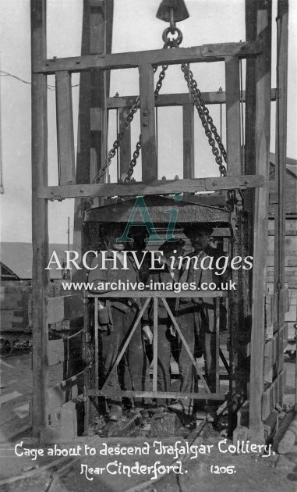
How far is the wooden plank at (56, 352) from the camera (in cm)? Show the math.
Endpoints: (55, 339), (55, 365)
Physical size ~ 27.0 cm
Apparent size = 365 - 339 = 26 px
Focal length ~ 490 px
Depth = focal length * physical size / apparent size = 490 * 27.0 / 26 = 508.8 cm
